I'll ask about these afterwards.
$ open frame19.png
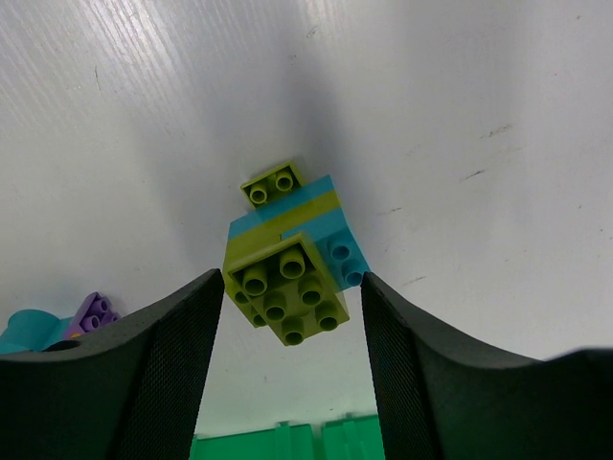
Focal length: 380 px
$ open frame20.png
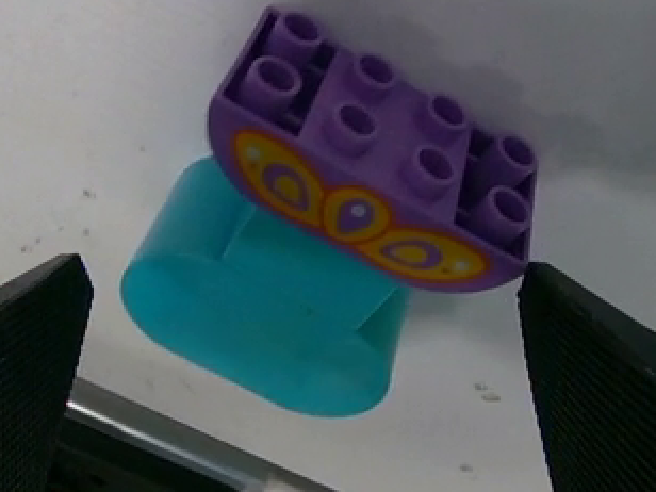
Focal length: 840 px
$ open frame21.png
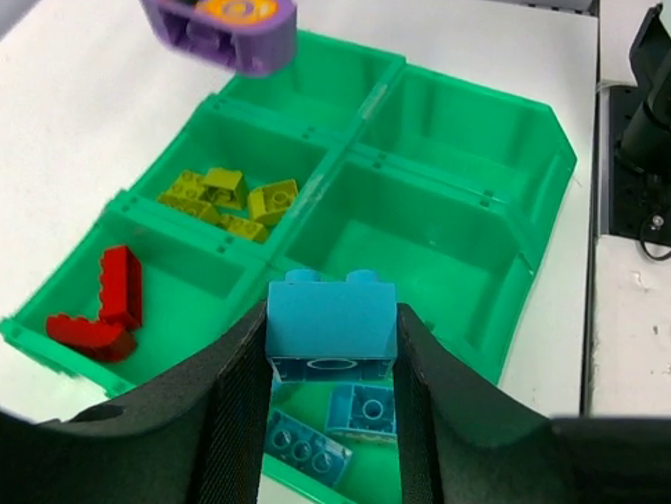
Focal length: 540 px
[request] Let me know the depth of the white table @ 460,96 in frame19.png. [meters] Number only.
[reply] 0.211
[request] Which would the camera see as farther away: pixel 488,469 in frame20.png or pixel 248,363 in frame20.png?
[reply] pixel 488,469 in frame20.png
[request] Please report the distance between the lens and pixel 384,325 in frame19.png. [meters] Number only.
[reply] 0.110
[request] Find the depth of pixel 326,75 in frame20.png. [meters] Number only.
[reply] 0.154
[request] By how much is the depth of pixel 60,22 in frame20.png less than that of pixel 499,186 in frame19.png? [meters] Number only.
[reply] 0.065
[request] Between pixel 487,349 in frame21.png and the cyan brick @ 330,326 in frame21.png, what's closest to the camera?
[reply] cyan brick @ 330,326 in frame21.png
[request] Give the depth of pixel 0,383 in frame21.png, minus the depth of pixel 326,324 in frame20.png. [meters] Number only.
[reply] 0.253
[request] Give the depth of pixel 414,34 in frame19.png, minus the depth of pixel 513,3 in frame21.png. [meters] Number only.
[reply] -0.510
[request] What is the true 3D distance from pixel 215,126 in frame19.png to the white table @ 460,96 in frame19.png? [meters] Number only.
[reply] 0.139
